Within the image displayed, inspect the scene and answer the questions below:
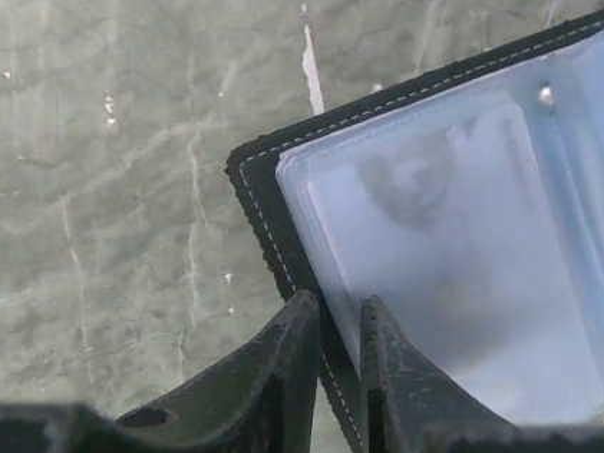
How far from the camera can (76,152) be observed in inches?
6.05

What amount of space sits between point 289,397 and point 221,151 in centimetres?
7.7

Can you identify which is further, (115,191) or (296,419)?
(115,191)

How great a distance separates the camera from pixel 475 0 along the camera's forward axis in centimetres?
14.5

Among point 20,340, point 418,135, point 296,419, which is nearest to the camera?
point 296,419

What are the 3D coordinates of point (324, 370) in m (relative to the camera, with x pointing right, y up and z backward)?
(0.007, -0.039, -0.166)

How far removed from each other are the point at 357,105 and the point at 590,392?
9.9cm

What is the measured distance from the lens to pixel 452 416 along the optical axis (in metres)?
0.076

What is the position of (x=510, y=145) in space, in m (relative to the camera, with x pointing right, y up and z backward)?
(0.050, 0.019, -0.144)

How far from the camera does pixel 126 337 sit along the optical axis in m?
0.168

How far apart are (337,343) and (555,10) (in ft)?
0.327

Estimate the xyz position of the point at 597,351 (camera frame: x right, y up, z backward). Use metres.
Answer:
(0.079, -0.034, -0.158)

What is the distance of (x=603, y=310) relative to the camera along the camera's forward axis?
0.155 metres

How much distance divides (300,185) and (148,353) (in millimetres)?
64

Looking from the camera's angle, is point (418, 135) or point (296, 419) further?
point (418, 135)

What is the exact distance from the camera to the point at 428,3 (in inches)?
5.72

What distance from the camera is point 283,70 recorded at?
14.9cm

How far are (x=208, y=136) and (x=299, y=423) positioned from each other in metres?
0.075

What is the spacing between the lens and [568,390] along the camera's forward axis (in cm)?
16.1

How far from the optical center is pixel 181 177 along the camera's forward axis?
0.512 ft

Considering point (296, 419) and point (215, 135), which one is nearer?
point (296, 419)

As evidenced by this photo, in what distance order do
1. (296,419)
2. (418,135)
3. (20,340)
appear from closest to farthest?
(296,419)
(418,135)
(20,340)
